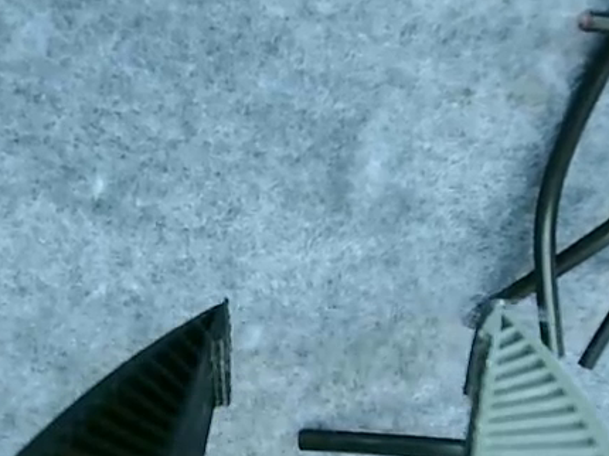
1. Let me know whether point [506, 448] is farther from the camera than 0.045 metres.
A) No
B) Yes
B
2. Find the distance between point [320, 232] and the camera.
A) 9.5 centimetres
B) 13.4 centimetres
B
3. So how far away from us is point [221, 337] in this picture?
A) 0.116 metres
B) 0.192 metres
A
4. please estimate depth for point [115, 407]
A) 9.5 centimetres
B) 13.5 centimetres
A
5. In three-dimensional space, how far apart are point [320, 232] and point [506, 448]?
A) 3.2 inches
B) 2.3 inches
B
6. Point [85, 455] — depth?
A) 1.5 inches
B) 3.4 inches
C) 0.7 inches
B
